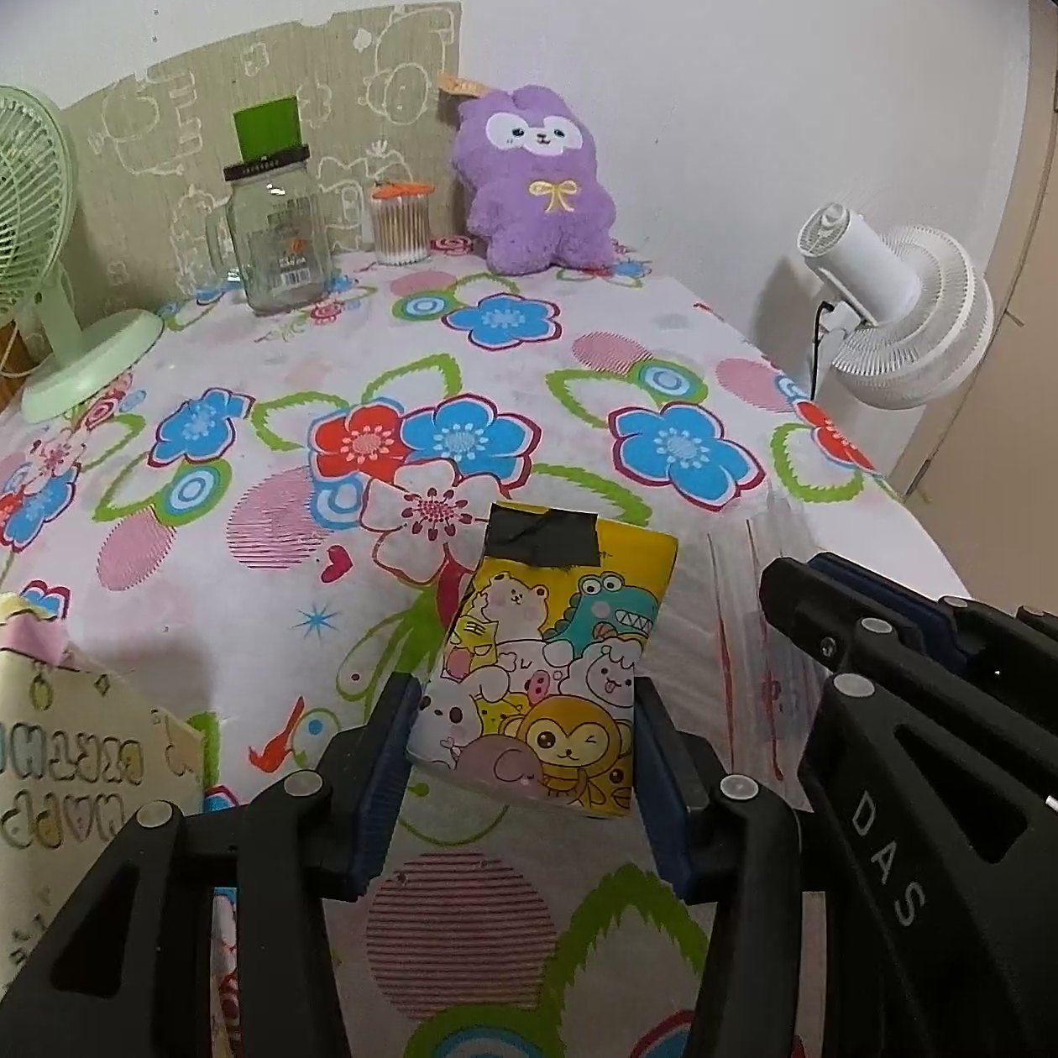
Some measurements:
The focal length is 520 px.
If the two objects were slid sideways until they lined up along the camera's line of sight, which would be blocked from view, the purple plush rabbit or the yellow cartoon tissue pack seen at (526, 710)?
the purple plush rabbit

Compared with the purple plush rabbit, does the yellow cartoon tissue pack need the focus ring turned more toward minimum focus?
yes

